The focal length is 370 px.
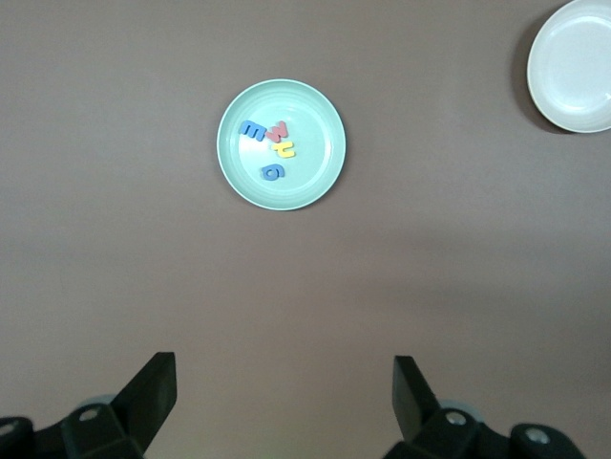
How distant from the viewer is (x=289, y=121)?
587mm

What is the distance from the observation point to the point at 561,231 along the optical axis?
620 mm

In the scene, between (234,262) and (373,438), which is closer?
(234,262)

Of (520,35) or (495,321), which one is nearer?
(520,35)

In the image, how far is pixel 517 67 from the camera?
1.910 feet

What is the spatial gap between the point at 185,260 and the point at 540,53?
0.66 meters

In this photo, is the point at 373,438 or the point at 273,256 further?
the point at 373,438

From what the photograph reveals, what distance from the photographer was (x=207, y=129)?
0.59m

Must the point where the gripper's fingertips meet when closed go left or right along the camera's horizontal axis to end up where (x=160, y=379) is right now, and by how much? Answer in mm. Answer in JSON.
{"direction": "left", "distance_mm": 44}

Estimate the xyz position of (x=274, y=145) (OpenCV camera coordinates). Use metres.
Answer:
(-0.054, -0.140, 0.591)

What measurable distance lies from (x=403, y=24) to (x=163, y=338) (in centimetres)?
65.2

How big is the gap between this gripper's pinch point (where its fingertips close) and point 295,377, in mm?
528

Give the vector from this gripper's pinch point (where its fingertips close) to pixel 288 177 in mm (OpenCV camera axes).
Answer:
(-22, -153, 435)

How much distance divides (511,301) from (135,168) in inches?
26.55

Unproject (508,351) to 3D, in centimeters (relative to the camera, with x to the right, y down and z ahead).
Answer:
(35.4, 20.8, 65.0)

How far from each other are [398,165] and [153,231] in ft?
1.38

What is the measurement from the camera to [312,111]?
0.58 meters

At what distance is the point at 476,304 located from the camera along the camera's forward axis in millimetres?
638

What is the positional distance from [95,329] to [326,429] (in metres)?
0.45

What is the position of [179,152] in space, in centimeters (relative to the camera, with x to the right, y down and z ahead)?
(-20.9, -13.1, 59.9)

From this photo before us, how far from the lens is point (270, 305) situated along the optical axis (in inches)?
25.07

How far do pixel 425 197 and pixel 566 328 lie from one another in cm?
34.7

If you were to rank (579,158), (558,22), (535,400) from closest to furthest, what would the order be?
(558,22), (579,158), (535,400)

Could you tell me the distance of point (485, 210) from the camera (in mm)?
614

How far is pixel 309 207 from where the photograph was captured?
612 millimetres

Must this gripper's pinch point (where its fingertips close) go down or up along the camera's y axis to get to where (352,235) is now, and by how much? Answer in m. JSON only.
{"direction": "up", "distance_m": 0.059}

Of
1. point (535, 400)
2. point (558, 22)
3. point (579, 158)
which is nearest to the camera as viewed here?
point (558, 22)
